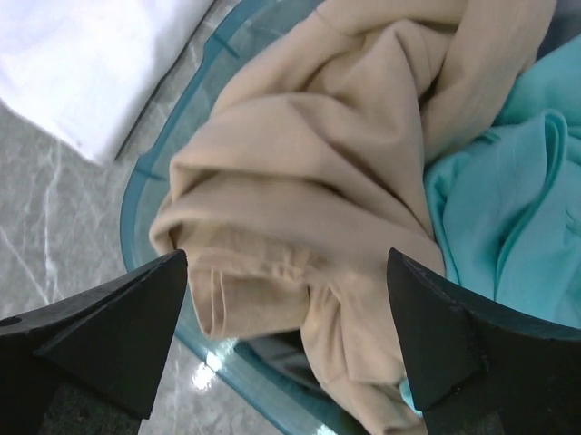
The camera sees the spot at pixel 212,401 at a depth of 318 mm.
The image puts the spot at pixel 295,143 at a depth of 168 mm.
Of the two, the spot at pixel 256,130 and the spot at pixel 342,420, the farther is the spot at pixel 342,420.
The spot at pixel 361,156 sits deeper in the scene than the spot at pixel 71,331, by 91 mm.
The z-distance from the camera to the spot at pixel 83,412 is 80 mm.
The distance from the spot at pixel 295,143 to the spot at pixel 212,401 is 261 mm.
